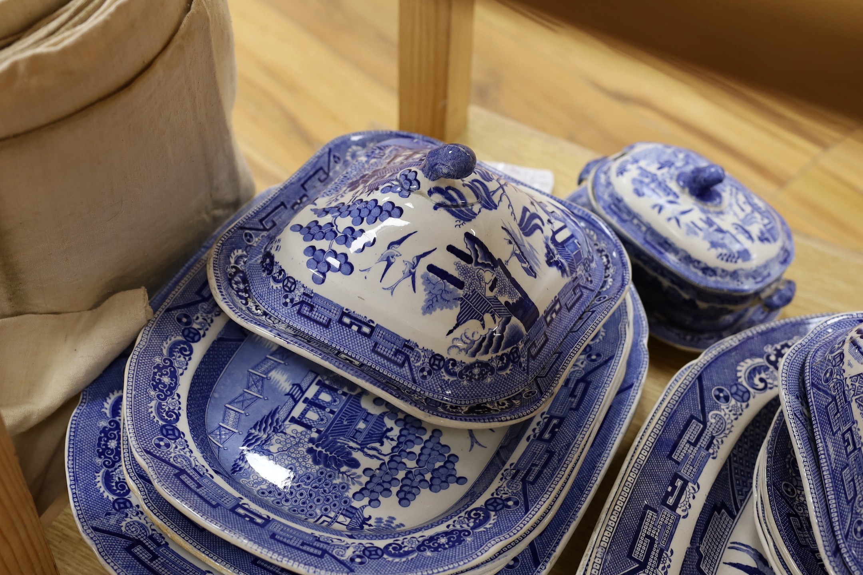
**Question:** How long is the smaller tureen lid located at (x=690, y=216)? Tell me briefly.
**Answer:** close to 6.1 in

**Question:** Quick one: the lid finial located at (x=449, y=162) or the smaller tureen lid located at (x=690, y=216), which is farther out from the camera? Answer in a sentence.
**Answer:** That would be the smaller tureen lid.

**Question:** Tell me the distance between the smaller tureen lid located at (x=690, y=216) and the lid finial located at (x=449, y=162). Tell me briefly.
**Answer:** Looks like 9.0 in.

